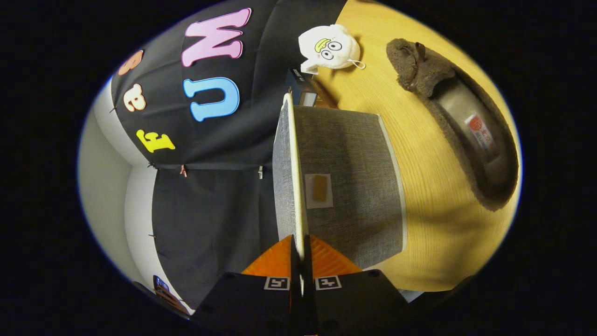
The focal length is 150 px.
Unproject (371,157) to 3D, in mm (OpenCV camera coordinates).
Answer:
(95, -26, 196)

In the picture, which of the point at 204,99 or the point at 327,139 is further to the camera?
the point at 204,99

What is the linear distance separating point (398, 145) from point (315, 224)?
0.638 feet

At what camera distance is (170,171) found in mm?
988

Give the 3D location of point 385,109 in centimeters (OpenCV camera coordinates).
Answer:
(14.8, -13.3, 22.2)

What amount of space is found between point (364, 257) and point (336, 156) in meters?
0.154

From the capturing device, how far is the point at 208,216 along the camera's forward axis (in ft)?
3.019

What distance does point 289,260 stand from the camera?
0.093 meters

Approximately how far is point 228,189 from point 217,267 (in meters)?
0.693

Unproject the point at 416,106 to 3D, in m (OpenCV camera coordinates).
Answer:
(0.167, -0.114, 0.155)

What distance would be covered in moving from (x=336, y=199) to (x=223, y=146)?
3.332 ft

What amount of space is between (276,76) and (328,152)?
25.34 inches

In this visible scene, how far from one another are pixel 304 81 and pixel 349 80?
4.72 inches

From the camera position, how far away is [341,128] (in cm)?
19.6

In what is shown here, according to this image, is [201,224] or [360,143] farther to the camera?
[201,224]

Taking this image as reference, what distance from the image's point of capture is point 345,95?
33.2 cm

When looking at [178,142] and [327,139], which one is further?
[178,142]

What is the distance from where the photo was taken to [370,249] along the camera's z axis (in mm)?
161

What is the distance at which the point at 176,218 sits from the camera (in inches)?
33.50

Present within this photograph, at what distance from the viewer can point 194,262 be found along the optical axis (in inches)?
28.94

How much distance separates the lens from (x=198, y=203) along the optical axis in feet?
3.096

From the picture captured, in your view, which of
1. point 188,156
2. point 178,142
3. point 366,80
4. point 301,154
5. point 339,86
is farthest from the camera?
point 188,156

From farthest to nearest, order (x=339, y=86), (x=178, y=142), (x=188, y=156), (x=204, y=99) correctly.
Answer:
(x=188, y=156), (x=178, y=142), (x=204, y=99), (x=339, y=86)
